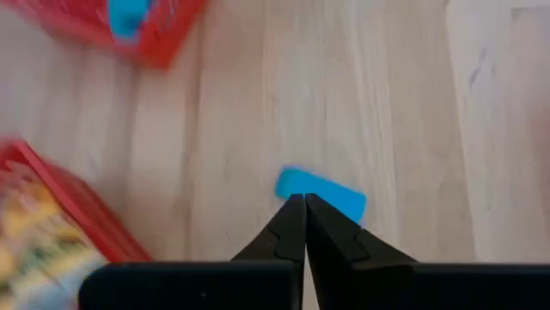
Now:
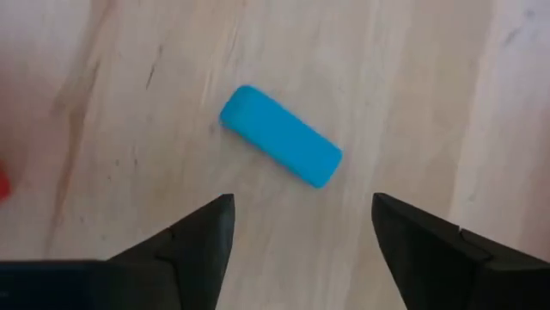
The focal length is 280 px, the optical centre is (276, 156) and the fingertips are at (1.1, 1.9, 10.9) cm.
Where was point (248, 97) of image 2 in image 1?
[292, 175]
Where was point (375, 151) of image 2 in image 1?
[394, 190]
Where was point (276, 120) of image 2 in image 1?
[313, 186]
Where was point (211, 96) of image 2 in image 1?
[266, 180]
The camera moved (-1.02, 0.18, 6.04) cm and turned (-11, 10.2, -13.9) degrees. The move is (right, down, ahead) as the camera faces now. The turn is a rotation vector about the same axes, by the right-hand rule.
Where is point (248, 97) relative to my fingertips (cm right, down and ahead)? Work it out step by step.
Same point in image 1: (292, 175)
Lens distortion: small
Corrected for the turn = (292, 175) rotated by (11, -10.2, 13.9) degrees = (244, 119)
Parallax in y = 119 - 97 = 22 px
Pixels from centre = 119 - 156 = -37 px
Depth = (focal length × move down - pixels from centre × move ahead) / parallax = (280 × 0.18 - (-37) × 6.04) / 22 = (50.4 - (-223.48)) / 22 = 273.88 / 22 = 12.4 cm
Right of the camera = (x - centre x) × depth / focal length = (248 - 276) × 12.4 / 280 = -1.2 cm
Down from the camera = (y - centre y) × depth / focal length = (97 - 156) × 12.4 / 280 = -2.6 cm
Offset = (right, down, depth) - fingertips = (-1.2, -2.6, 12.4) - (1.1, 1.9, 10.9) = (-2.3, -4.5, 1.5) cm
If I closed now, would that point be between the fingertips? no
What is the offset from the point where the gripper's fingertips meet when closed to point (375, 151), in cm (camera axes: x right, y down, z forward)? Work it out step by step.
Same point in image 1: (394, 190)
Lens distortion: small
Corrected for the turn = (394, 190) rotated by (11, -10.2, 13.9) degrees = (334, 156)
Parallax in x = 334 - 375 = -41 px
Pixels from centre = 334 - 276 = 58 px
Depth = (focal length × move right - pixels from centre × move ahead) / parallax = (280 × (-1.02) - 58 × 6.04) / (-41) = (-285.6 - 350.32) / (-41) = -635.92 / (-41) = 15.5 cm
Right of the camera = (x - centre x) × depth / focal length = (375 - 276) × 15.5 / 280 = 5.5 cm
Down from the camera = (y - centre y) × depth / focal length = (151 - 156) × 15.5 / 280 = -0.3 cm
Offset = (right, down, depth) - fingertips = (5.5, -0.3, 15.5) - (1.1, 1.9, 10.9) = (4.4, -2.2, 4.6) cm
If I closed now, would that point be between the fingertips? no
